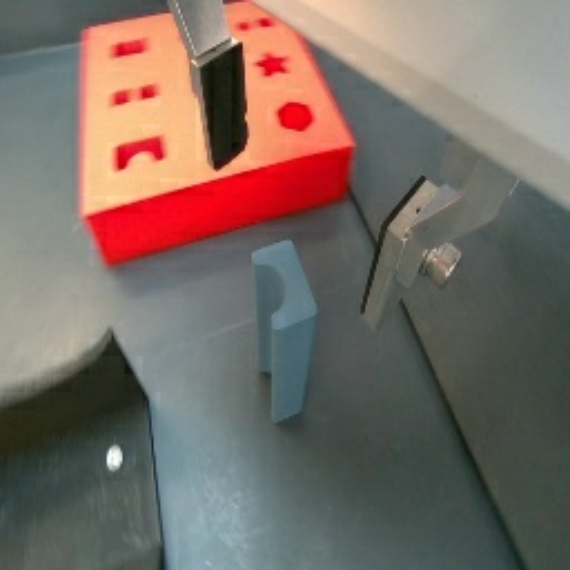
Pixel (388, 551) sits 21.4cm from the camera.
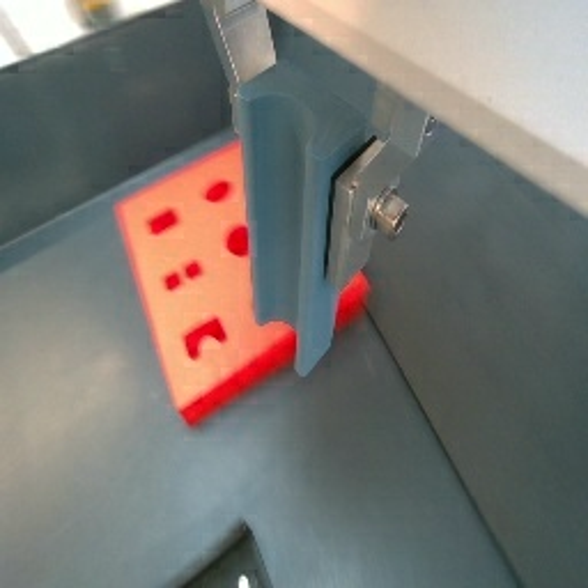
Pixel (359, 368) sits 42.4cm from the camera.
